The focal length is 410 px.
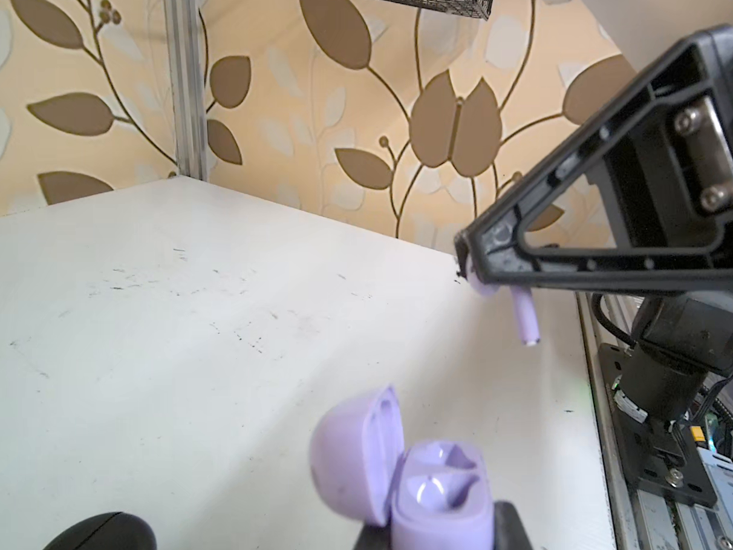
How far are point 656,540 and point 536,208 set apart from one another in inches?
11.07

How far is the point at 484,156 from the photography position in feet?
2.10

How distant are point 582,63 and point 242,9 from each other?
1.778 ft

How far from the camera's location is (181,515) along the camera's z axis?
25.6cm

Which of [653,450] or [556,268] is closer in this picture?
[556,268]

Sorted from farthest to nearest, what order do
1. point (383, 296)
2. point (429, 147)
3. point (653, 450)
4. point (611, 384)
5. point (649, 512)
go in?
point (429, 147)
point (383, 296)
point (611, 384)
point (653, 450)
point (649, 512)

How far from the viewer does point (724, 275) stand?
0.298 ft

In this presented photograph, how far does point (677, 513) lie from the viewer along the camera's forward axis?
263 millimetres

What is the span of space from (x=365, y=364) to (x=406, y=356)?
4.4cm

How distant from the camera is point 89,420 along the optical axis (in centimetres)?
31.4

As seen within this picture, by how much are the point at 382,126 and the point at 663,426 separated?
57.0 cm

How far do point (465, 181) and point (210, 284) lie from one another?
0.41m

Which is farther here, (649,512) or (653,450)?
(653,450)

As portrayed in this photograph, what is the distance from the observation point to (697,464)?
0.29 m

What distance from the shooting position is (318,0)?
2.190ft

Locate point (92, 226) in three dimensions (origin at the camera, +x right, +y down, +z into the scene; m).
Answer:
(-0.329, -0.054, 0.580)

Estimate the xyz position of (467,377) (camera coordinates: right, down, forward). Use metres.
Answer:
(0.100, 0.094, 0.382)

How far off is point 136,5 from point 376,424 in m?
0.80

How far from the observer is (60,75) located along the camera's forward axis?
2.063 ft

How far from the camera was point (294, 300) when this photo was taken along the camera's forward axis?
0.48 m

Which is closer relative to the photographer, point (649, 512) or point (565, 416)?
point (649, 512)

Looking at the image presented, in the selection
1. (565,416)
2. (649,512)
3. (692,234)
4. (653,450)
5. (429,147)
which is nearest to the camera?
(692,234)

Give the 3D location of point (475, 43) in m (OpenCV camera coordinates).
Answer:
(0.165, -0.318, 0.593)
